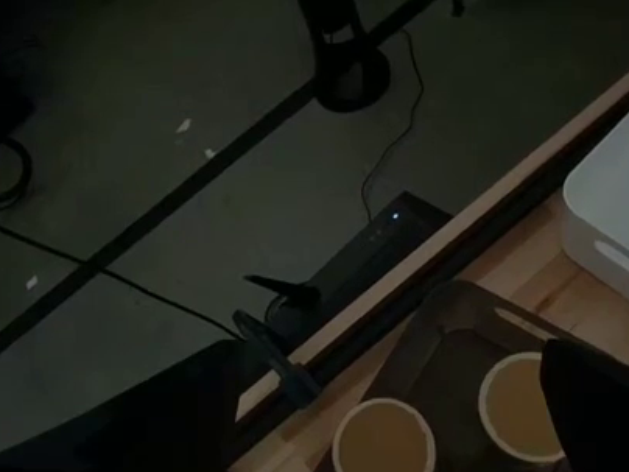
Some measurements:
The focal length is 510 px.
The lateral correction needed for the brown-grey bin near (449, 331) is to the right.
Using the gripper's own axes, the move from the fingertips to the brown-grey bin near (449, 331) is 6.9 cm right, 12.5 cm down and 27.5 cm forward.
